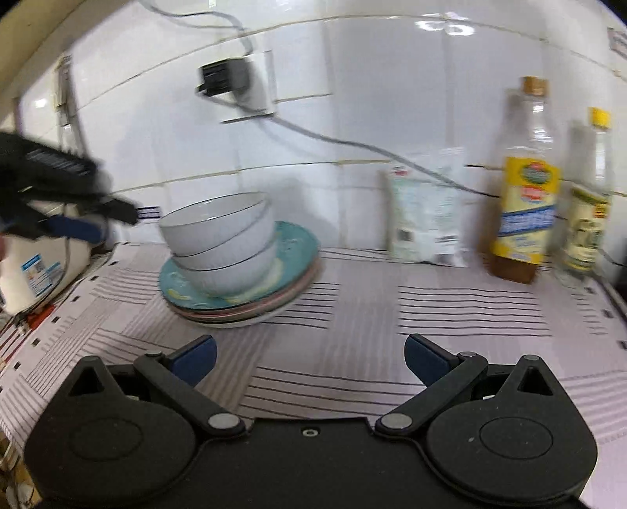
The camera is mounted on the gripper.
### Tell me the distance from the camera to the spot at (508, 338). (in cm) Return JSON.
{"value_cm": 24.9}

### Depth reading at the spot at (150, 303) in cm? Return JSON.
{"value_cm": 35.9}

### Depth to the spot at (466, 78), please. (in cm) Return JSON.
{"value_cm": 27.7}

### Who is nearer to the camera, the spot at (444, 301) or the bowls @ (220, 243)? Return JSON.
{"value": "bowls @ (220, 243)"}

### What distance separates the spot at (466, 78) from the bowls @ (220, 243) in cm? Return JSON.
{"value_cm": 36.8}

